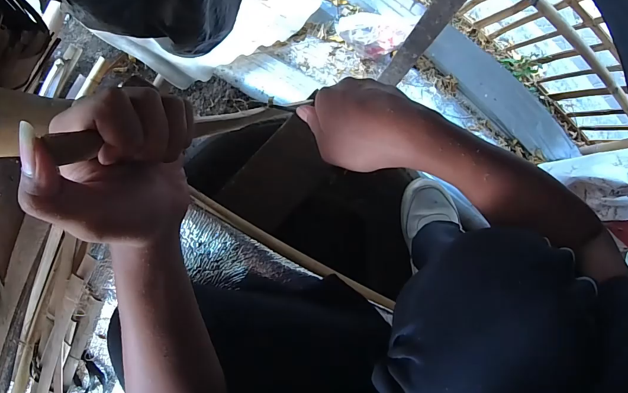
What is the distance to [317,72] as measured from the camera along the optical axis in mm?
997

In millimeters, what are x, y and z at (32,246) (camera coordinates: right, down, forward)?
(-436, 98, 445)

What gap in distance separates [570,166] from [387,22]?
2.341 feet

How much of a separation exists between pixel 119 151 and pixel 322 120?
0.635 ft

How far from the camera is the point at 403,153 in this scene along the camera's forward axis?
0.262 m

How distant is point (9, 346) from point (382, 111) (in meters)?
0.707

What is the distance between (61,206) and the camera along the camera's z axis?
0.134 m

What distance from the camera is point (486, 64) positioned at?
3.230 feet

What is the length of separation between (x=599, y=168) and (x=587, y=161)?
0.070 meters

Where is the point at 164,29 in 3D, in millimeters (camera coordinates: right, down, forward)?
(-265, -295, 561)

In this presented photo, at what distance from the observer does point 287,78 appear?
932mm

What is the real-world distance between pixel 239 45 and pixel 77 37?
2.154 feet

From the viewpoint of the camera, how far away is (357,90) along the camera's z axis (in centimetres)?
30.0

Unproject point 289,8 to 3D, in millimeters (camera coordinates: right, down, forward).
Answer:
(-63, -566, 994)

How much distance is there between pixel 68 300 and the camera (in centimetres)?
41.5

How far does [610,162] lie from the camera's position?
2.502 ft

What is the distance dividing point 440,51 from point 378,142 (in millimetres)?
902

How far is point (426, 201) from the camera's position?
0.626m
